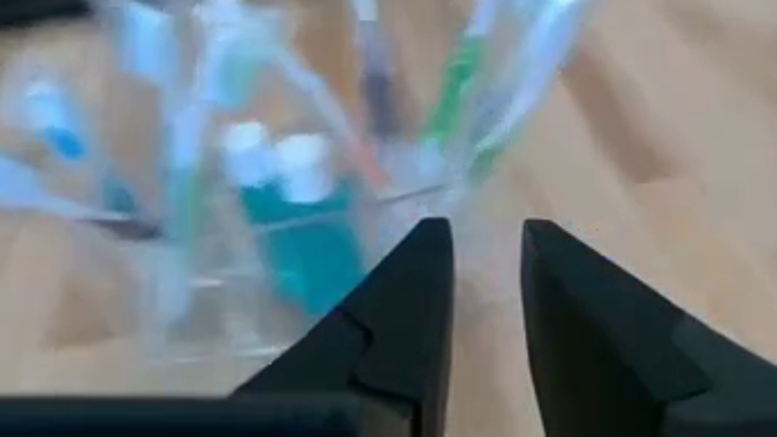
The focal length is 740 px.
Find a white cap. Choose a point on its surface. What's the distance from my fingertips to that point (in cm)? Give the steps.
Where the fingertips would meet: at (489, 247), depth: about 10.9 cm
White cap: at (304, 152), depth: about 29.9 cm
Ahead = object depth - fingertip depth = 29.9 - 10.9 = 19.0 cm
Right of the fingertips: about -5.6 cm
Down from the fingertips: about -0.6 cm
Distance = sqrt(ahead^2 + right^2 + down^2) = sqrt(19.0^2 + (-5.6)^2 + (-0.6)^2) = 19.8 cm
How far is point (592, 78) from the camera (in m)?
0.478
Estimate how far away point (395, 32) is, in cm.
56.8
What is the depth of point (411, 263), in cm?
8.8
